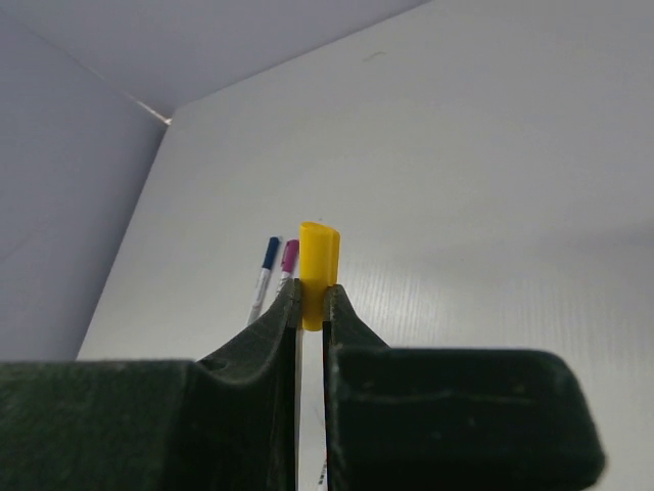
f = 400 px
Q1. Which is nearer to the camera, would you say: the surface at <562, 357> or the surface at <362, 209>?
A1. The surface at <562, 357>

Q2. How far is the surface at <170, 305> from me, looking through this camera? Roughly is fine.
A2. 59 centimetres

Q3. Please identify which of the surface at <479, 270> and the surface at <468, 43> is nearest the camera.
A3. The surface at <479, 270>

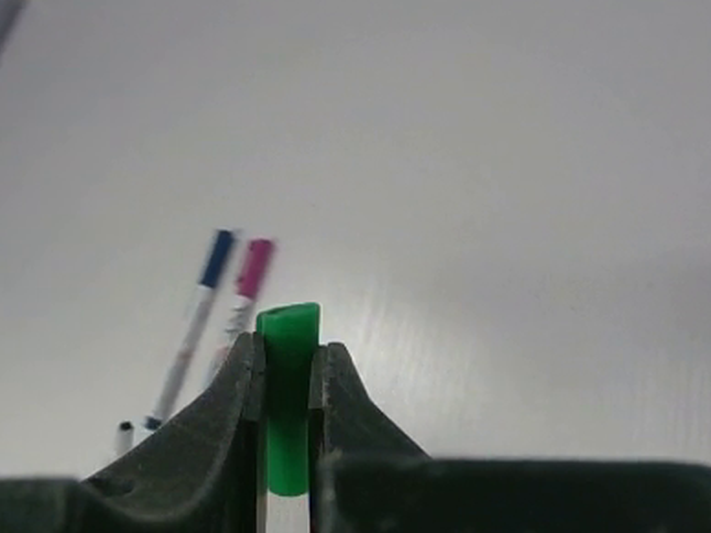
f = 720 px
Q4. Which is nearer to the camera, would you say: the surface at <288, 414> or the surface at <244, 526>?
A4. The surface at <244, 526>

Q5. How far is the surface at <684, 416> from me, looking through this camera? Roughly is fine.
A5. 33 centimetres

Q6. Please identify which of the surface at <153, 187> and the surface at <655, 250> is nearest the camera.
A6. The surface at <655, 250>

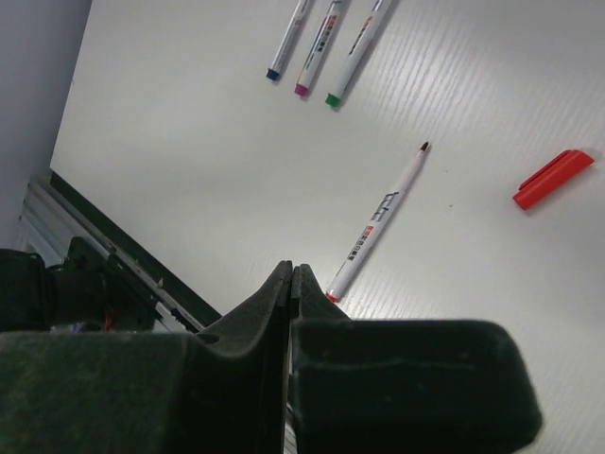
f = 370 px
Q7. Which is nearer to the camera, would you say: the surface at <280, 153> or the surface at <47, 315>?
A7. The surface at <280, 153>

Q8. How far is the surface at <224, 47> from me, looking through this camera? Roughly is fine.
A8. 37 centimetres

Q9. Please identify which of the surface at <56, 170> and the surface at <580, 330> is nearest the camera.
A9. The surface at <580, 330>

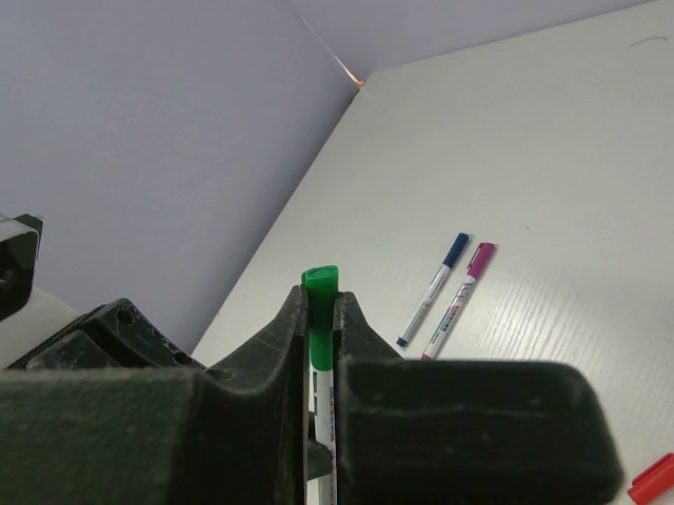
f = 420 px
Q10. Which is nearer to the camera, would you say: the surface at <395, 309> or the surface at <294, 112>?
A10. The surface at <395, 309>

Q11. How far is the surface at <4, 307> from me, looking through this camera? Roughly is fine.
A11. 17 centimetres

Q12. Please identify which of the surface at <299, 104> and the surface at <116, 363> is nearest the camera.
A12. The surface at <116, 363>

